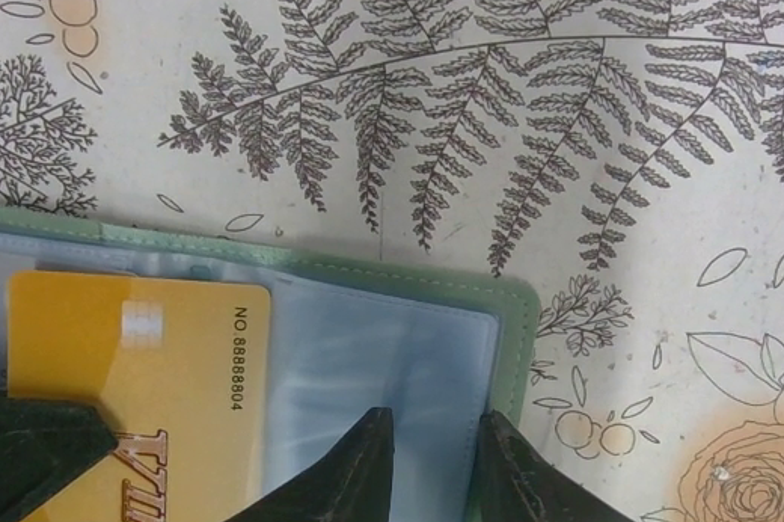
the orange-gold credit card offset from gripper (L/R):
left: 6.7 cm
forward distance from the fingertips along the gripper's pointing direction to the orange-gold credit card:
1.2 cm
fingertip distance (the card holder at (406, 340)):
2.1 cm
